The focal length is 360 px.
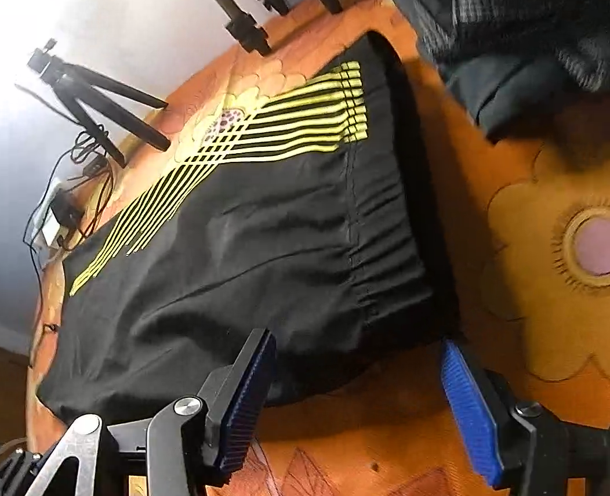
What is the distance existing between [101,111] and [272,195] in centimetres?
28.3

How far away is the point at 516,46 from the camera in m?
0.108

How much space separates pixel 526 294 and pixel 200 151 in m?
0.248

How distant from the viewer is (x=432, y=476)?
0.386 ft

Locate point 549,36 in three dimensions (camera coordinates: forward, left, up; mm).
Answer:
(96, -89, 83)

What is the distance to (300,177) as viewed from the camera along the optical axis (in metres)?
0.180

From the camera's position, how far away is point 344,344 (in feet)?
0.407

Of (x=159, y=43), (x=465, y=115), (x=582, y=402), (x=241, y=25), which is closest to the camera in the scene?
(x=582, y=402)

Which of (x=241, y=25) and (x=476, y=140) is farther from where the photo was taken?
(x=241, y=25)

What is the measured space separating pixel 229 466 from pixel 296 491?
0.107 metres

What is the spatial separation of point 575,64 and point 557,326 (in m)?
0.102

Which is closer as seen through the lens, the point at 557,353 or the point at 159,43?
the point at 557,353

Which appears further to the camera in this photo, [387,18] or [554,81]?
[387,18]

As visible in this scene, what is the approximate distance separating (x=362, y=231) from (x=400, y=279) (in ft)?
0.083

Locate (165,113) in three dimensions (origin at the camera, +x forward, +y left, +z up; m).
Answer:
(0.420, 0.185, 0.171)

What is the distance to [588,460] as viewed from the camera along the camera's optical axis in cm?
4.9

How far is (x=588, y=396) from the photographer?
0.310 ft

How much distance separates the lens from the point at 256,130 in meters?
0.227

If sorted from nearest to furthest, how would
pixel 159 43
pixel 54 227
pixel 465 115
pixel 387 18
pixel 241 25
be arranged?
1. pixel 465 115
2. pixel 387 18
3. pixel 241 25
4. pixel 159 43
5. pixel 54 227

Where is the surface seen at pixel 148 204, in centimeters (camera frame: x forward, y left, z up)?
(30.6, 14.3, 3.9)

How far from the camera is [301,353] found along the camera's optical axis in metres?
0.134

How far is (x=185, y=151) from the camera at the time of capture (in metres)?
0.321

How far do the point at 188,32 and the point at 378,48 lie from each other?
0.304 metres
